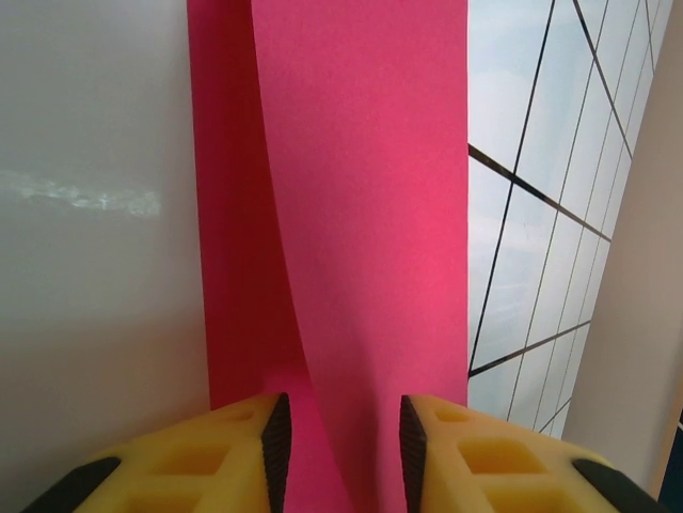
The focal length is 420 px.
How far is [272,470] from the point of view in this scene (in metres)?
0.07

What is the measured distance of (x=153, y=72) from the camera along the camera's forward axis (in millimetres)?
68

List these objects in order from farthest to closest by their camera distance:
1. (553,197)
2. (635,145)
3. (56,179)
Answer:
(635,145), (553,197), (56,179)

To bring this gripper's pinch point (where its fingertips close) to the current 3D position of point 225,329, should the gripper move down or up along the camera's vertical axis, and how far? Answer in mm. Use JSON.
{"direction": "up", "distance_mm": 20}

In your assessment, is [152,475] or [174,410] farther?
[174,410]

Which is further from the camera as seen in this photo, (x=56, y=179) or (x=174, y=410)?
(x=174, y=410)

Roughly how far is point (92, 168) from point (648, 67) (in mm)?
566

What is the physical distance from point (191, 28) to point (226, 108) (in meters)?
0.01

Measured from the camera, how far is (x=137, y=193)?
70mm

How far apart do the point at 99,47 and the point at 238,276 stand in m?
0.04

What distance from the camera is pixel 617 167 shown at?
431mm

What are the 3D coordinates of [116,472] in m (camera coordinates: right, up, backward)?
(-0.032, -0.031, -0.061)

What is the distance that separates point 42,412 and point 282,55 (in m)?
0.07

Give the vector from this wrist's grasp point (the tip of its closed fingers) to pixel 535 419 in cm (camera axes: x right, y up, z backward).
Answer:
(17.4, -10.9, -28.1)

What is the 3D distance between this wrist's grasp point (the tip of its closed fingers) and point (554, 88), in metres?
0.21

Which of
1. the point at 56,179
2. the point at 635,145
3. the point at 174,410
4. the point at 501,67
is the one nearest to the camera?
the point at 56,179

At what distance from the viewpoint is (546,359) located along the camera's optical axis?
1.171ft

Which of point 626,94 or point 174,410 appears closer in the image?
point 174,410

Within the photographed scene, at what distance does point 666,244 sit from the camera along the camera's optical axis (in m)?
0.52

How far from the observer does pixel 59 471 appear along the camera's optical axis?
2.73 inches

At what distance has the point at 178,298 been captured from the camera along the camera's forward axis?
80 millimetres

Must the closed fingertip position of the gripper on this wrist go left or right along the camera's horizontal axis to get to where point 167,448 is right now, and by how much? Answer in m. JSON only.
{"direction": "left", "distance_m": 0.029}

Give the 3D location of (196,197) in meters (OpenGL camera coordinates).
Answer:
(-0.027, 0.012, -0.079)

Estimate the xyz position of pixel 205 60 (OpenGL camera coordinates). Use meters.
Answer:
(-0.023, 0.035, -0.073)

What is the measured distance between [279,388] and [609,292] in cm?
58.9

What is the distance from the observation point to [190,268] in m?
0.08

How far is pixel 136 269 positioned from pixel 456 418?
6.3cm
